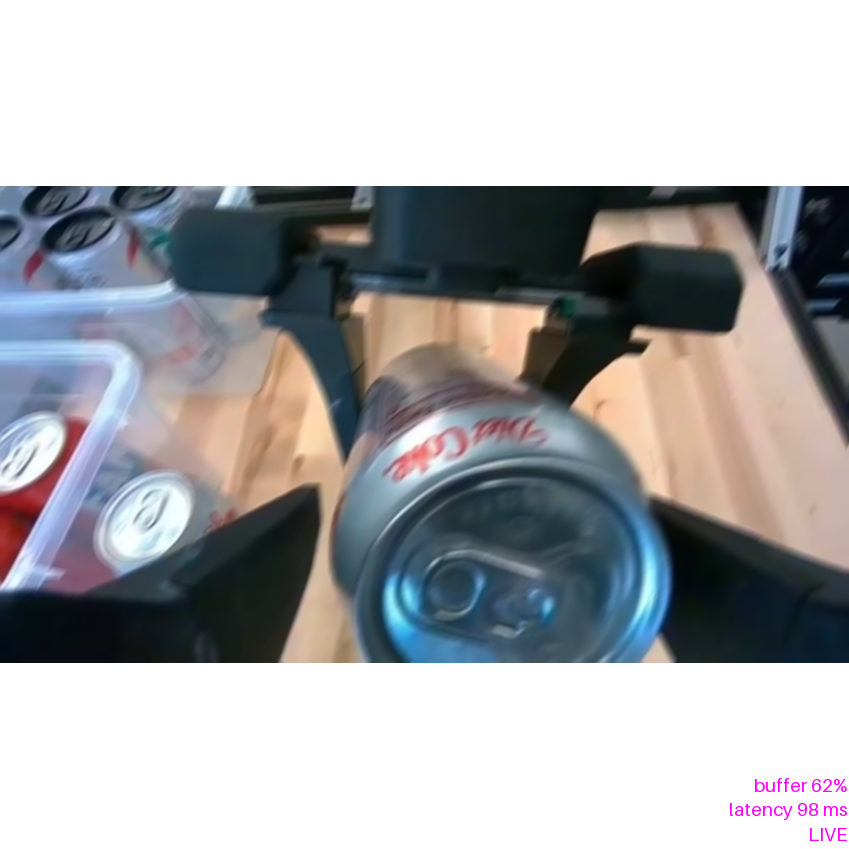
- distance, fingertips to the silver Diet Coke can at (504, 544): 3.1 cm.
